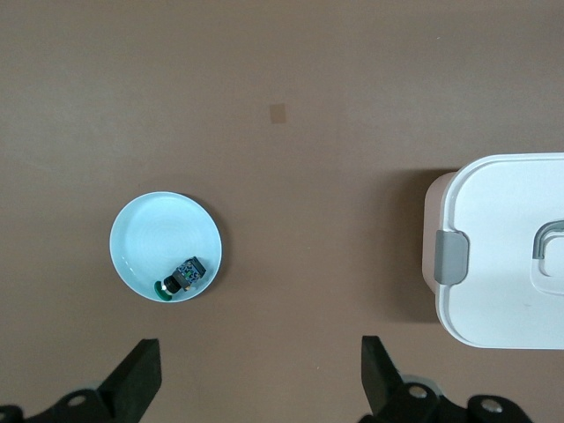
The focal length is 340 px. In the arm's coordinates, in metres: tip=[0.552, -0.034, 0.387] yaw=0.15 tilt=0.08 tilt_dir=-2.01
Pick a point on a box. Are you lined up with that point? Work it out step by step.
Box: at (503, 256)
Going straight down, the gripper lands at: (289, 215)
Gap right in the image ≈ 0.256 m
Gap up in the image ≈ -0.031 m
Image right, in the arm's axes = (cos(yaw), sin(yaw)) = (cos(0.15), sin(0.15)) = (0.989, 0.149)
Image up, in the arm's axes = (-sin(yaw), cos(yaw)) = (-0.149, 0.989)
Move = gap right × image right + gap up × image up = 0.256 × (0.989, 0.149) + (-0.031) × (-0.149, 0.989) = (0.258, 0.007) m
Target = tip + move = (0.552, -0.034) + (0.258, 0.007) = (0.810, -0.027) m
Distance to move = √(0.258² + 0.007²) = 0.258 m
Lined up (within 0.02 m)? 0.258 ≥ 0.02, so no
